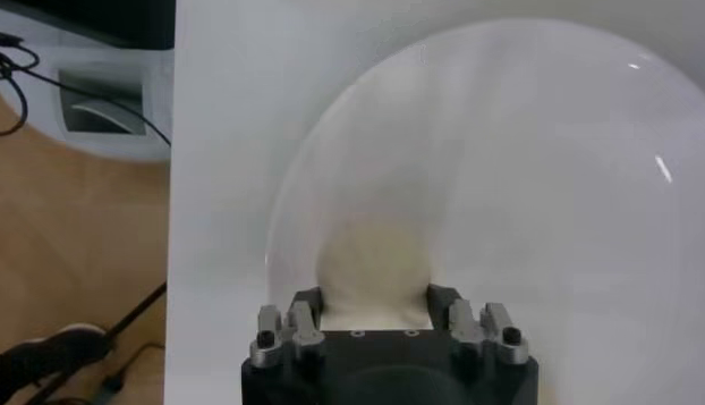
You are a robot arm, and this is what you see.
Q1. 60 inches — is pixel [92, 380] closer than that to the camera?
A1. Yes

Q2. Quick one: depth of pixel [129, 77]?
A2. 29.6 inches

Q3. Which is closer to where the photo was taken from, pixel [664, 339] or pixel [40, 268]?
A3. Pixel [664, 339]

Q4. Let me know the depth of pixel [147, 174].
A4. 38.1 inches

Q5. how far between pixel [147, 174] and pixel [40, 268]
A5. 15.5 inches

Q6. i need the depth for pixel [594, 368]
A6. 9.7 inches

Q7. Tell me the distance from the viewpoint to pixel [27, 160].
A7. 38.6 inches

